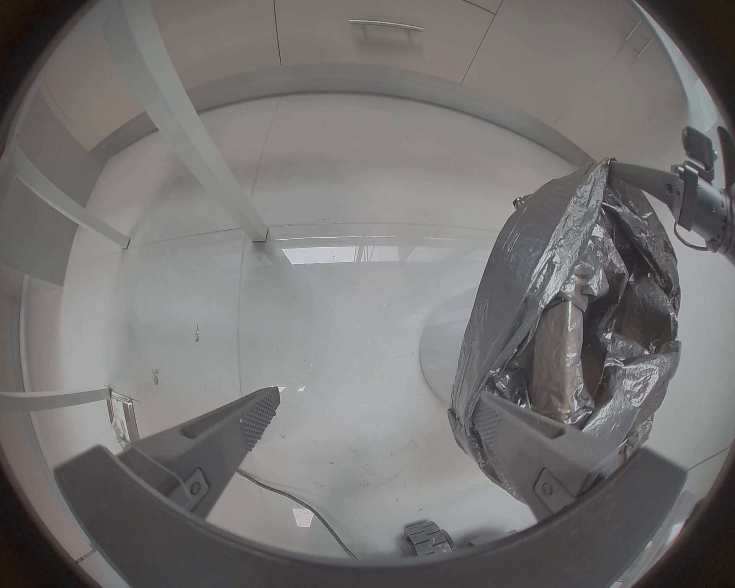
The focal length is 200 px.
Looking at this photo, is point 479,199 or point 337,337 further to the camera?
point 479,199

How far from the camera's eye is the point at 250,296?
0.952 feet

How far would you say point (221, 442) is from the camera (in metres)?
0.048

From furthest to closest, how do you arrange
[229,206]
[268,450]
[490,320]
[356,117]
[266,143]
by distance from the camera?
[356,117] > [266,143] > [268,450] > [229,206] > [490,320]

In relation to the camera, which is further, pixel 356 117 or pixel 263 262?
pixel 356 117

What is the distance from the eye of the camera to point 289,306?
0.968ft

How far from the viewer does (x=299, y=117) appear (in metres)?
0.377

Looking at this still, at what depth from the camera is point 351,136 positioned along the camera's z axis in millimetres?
380

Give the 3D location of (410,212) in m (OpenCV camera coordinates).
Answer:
(0.081, -0.156, 0.357)

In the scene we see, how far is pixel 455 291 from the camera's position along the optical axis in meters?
0.337

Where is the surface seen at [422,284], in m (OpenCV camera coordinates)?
(0.091, -0.017, 0.329)

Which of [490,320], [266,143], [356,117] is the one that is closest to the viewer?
[490,320]

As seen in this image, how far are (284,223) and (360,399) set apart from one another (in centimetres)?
31.6

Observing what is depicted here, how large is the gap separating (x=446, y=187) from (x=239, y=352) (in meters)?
0.502

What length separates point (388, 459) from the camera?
26.7cm

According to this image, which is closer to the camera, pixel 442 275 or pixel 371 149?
pixel 442 275

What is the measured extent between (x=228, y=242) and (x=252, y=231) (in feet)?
0.234

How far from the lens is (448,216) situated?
0.367 metres

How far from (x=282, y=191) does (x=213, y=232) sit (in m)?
0.150

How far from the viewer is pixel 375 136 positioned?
388 mm

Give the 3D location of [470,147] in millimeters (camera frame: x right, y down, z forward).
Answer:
(277, -397, 426)

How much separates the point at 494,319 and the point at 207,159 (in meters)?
0.255

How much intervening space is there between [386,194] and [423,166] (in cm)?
12.9
